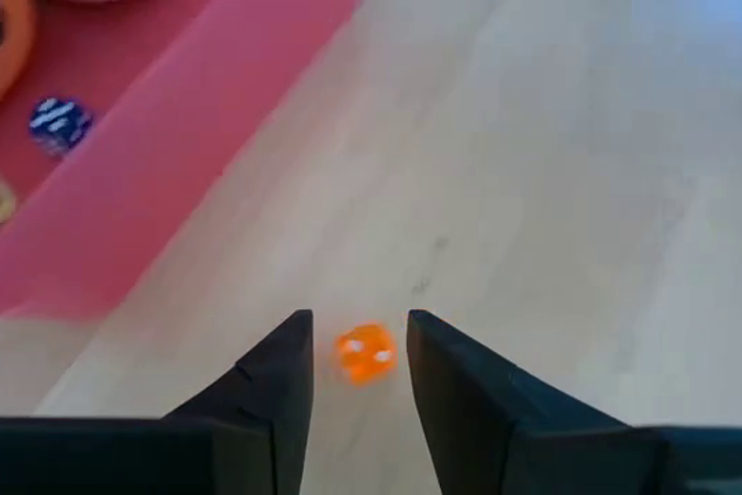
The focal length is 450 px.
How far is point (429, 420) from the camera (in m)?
0.09
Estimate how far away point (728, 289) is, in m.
0.16
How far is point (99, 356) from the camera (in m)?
0.13
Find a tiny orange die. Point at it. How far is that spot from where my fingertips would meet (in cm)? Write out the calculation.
Where the fingertips would meet: at (356, 330), depth ~ 11.0 cm
Tiny orange die: at (362, 349), depth ~ 13.5 cm
Ahead = object depth - fingertip depth = 13.5 - 11.0 = 2.5 cm
Right of the fingertips ~ 0.4 cm
Down from the fingertips ~ 1.0 cm
Straight-line distance = sqrt(ahead**2 + right**2 + down**2) = sqrt(2.5**2 + 0.4**2 + 1.0**2) = 2.7 cm
